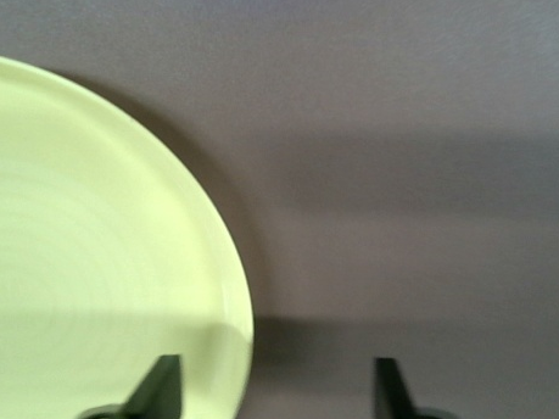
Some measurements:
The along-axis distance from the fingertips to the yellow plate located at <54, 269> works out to 0.4 inches.
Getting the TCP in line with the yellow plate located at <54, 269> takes 3.3 inches left and 1.4 inches up.
